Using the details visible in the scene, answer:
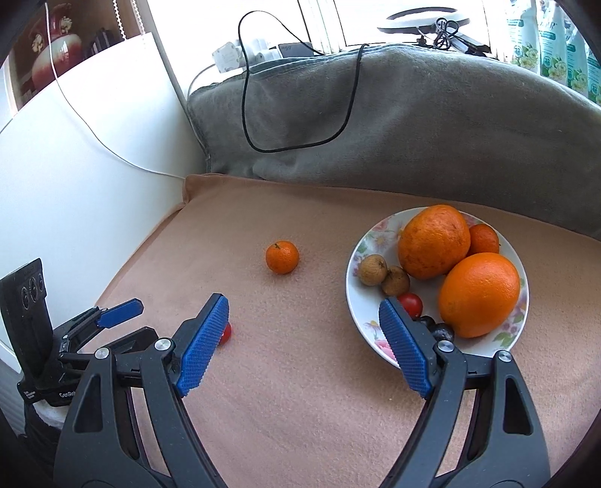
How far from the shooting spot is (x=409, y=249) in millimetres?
173

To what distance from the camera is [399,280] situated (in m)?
0.185

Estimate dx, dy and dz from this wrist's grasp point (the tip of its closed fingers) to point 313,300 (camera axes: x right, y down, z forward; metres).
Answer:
(0.010, 0.027, 0.096)

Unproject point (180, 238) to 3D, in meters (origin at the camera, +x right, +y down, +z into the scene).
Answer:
(-0.211, 0.003, 0.361)

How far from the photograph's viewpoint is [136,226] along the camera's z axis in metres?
0.360

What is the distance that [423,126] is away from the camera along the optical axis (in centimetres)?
18.9

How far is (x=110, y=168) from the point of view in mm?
286

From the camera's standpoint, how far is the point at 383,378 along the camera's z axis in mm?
153

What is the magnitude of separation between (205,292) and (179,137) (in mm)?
327

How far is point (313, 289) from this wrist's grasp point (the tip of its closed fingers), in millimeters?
106

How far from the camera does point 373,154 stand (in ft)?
0.781

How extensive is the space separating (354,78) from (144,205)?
41.1cm

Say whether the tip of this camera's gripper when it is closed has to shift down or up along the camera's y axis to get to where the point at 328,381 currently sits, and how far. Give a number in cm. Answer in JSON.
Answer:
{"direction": "down", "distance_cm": 8.3}

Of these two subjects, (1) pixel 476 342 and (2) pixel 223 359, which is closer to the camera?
(1) pixel 476 342

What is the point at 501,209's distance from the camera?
0.210 m

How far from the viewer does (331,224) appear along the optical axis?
0.292 metres

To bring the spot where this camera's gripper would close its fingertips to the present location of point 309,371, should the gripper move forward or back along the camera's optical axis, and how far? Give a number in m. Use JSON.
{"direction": "forward", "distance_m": 0.045}

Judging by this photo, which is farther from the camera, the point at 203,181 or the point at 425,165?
the point at 203,181

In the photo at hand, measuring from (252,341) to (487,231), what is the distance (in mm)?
247

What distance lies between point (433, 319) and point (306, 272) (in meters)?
0.141

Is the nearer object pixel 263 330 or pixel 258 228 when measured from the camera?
pixel 263 330

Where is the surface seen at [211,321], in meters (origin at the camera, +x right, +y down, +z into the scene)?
(-0.040, 0.037, 0.091)

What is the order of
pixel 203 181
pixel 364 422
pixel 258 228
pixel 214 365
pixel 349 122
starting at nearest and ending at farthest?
pixel 364 422 < pixel 214 365 < pixel 349 122 < pixel 258 228 < pixel 203 181

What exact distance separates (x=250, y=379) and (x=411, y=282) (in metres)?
0.176

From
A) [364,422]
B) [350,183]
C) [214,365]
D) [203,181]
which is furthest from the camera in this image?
[203,181]

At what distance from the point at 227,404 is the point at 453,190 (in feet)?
1.073

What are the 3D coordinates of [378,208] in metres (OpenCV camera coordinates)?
(0.097, -0.037, 0.285)
